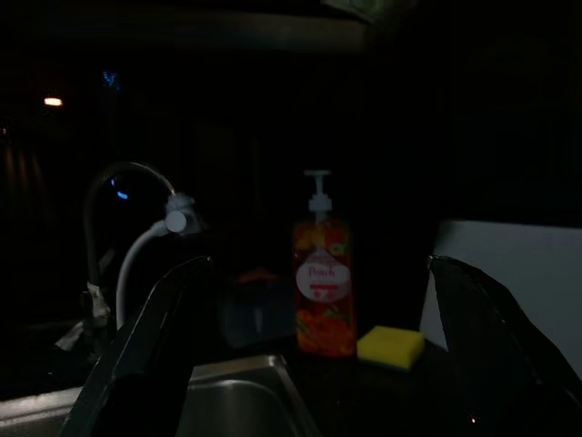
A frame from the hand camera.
* **the yellow sponge grip opening:** 80 mm
* **the soap bottle at (322,238)–the yellow sponge at (395,348) distance:** 173 mm
